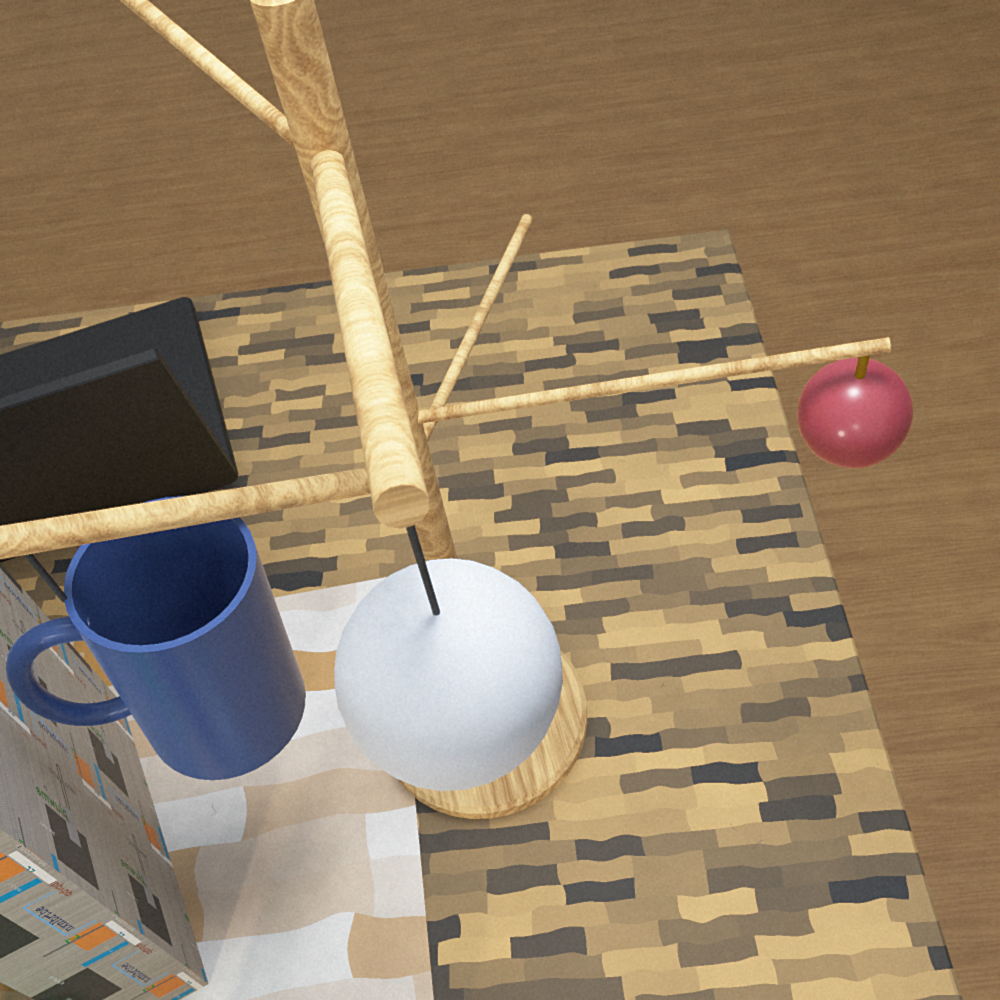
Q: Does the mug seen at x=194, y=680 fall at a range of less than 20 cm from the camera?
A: no
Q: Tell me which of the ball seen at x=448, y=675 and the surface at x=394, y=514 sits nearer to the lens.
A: the surface at x=394, y=514
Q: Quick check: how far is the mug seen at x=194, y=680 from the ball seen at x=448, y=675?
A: 19.9 cm
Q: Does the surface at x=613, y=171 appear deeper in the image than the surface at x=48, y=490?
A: yes
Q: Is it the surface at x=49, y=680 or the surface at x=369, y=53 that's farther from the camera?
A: the surface at x=369, y=53
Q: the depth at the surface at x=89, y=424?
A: 63.4 cm
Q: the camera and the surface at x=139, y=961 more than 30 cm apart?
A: yes
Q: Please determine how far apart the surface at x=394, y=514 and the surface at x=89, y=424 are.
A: 49.5 cm
